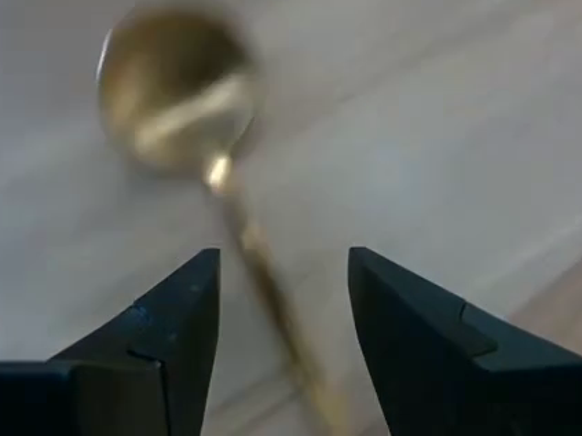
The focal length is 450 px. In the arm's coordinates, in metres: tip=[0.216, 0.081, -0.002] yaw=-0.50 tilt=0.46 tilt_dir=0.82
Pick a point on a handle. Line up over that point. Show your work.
Handle: pixel (252, 248)
Spot straight below the gripper: (278, 265)
Gap right in the picture ~ -0.007 m
Gap up in the picture ~ 0.005 m
Picture right, in the arm's axes = (cos(yaw), sin(yaw)) = (cos(-0.50), sin(-0.50)) = (0.878, -0.479)
Picture up, in the arm's axes = (-sin(yaw), cos(yaw)) = (0.479, 0.878)
Move = gap right * picture right + gap up * picture up = -0.007 * (0.878, -0.479) + 0.005 * (0.479, 0.878) = (-0.004, 0.008) m
Goal = tip + move = (0.216, 0.081) + (-0.004, 0.008) = (0.212, 0.089) m
Length of the move = sqrt((-0.004)**2 + 0.008**2) = 0.009 m
Already lined up (within 0.02 m)? 0.009 < 0.02, so yes
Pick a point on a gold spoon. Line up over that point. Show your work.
Gold spoon: pixel (179, 96)
Spot straight below the gripper: (278, 265)
Gap right in the picture ~ -0.027 m
Gap up in the picture ~ 0.045 m
Picture right, in the arm's axes = (cos(yaw), sin(yaw)) = (cos(-0.50), sin(-0.50)) = (0.878, -0.479)
Picture up, in the arm's axes = (-sin(yaw), cos(yaw)) = (0.479, 0.878)
Move = gap right * picture right + gap up * picture up = -0.027 * (0.878, -0.479) + 0.045 * (0.479, 0.878) = (-0.002, 0.052) m
Goal = tip + move = (0.216, 0.081) + (-0.002, 0.052) = (0.214, 0.133) m
Length of the move = sqrt((-0.002)**2 + 0.052**2) = 0.052 m
Already lined up (within 0.02 m)? 0.052 >= 0.02, so no
